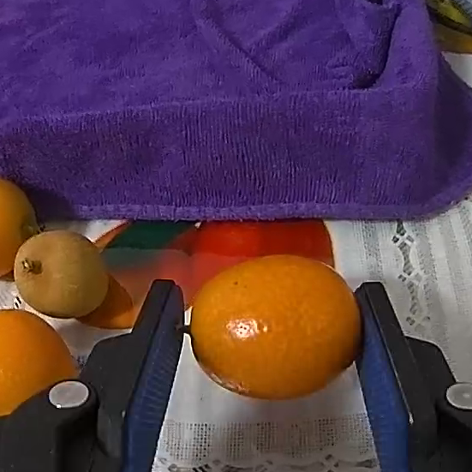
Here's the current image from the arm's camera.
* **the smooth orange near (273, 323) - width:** 4 centimetres
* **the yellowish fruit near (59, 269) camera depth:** 13 centimetres
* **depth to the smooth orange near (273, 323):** 10 centimetres
